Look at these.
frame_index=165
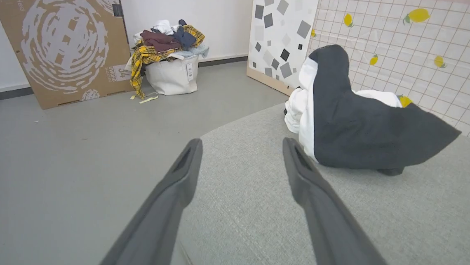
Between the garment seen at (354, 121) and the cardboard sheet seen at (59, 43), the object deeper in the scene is the cardboard sheet.
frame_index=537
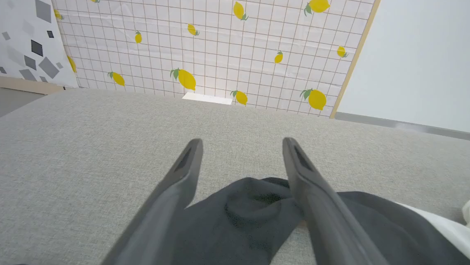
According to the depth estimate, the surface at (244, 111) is 39 cm from the camera.
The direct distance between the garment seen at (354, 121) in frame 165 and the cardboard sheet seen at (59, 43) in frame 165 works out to 142 cm.
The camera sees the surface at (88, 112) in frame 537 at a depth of 34 cm.
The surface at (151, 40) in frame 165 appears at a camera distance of 113 cm.
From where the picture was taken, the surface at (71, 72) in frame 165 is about 115 cm away.
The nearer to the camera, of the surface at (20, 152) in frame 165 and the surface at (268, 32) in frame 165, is the surface at (20, 152) in frame 165.
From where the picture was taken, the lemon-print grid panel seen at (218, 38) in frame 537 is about 78 cm away.
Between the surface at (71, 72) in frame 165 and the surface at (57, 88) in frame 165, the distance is 13 cm.
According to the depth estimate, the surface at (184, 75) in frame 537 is 88 cm from the camera.
